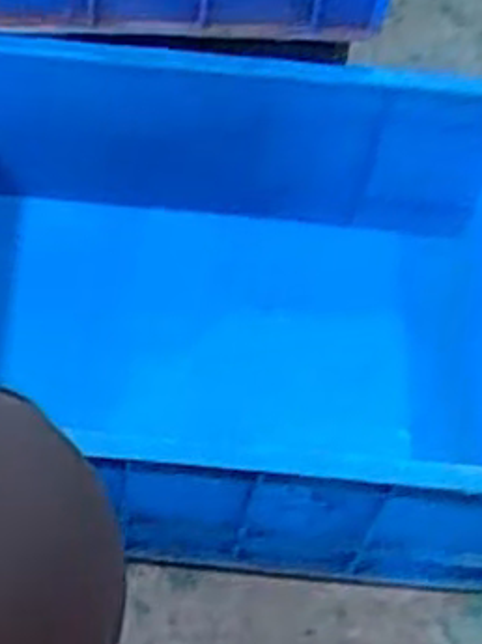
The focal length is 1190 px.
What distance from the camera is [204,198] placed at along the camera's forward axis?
90.4cm

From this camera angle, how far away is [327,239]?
2.980 ft

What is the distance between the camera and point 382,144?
33.57 inches

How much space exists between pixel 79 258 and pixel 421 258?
253 millimetres

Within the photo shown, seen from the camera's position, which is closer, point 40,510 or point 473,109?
point 40,510

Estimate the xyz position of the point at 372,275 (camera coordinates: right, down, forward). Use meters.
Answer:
(0.096, -0.034, 0.897)

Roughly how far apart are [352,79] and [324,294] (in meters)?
0.164

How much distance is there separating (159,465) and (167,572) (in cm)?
13.9

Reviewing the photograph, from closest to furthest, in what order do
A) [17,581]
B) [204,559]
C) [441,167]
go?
[17,581] < [204,559] < [441,167]

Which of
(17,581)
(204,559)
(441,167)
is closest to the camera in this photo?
(17,581)

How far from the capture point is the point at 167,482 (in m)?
0.674

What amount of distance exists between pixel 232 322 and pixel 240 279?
3.4 centimetres

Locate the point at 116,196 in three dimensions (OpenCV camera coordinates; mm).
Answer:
(-93, -94, 898)

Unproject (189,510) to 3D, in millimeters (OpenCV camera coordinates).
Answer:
(-31, 114, 716)

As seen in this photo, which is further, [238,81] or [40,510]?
[238,81]

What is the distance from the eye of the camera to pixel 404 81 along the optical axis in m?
0.815

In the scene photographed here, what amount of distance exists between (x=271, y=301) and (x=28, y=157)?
0.680 feet

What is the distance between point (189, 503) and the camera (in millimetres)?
704

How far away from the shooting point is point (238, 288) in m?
0.899

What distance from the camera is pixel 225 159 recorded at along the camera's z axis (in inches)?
34.26

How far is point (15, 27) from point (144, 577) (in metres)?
0.379

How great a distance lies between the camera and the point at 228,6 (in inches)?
31.89
